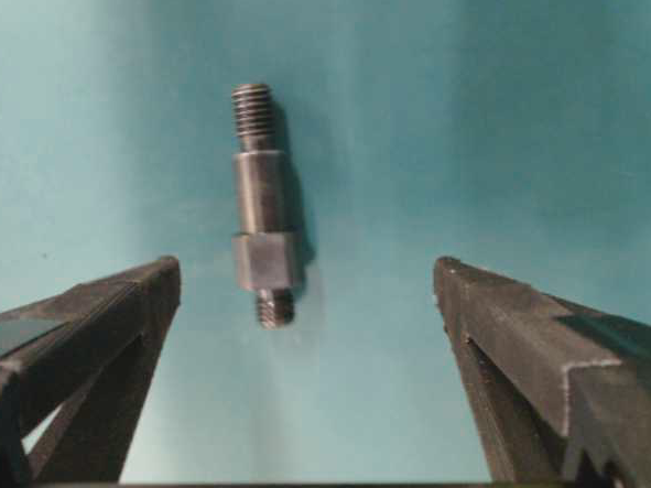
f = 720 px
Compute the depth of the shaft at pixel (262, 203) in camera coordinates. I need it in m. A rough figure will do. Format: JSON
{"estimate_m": 0.19}
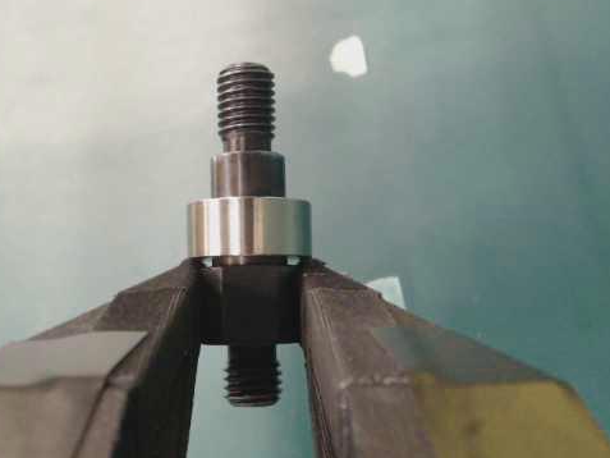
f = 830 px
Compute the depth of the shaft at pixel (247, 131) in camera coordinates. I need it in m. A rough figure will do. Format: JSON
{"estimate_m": 0.16}
